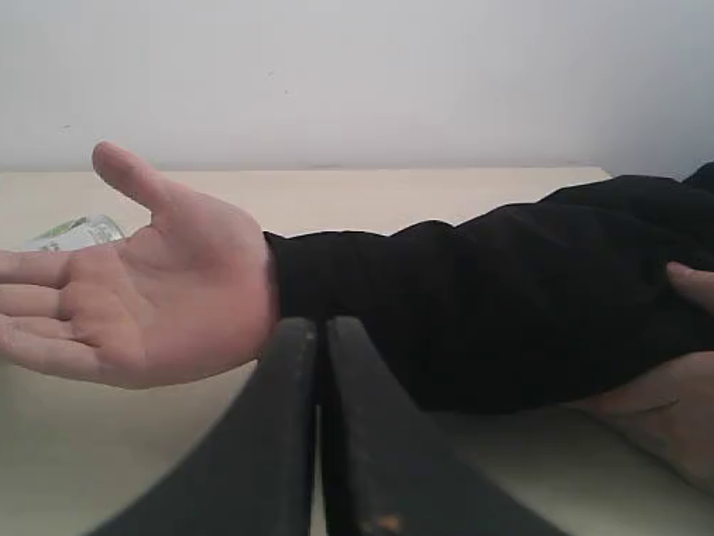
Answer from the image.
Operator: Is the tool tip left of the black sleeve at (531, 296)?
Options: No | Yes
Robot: Yes
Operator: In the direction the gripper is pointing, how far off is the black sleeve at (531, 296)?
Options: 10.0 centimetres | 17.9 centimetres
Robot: 17.9 centimetres
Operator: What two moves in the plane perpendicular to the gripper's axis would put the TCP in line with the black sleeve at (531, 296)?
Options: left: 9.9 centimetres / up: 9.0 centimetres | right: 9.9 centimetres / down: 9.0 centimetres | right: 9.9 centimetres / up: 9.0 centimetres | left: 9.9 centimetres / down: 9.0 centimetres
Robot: right: 9.9 centimetres / down: 9.0 centimetres
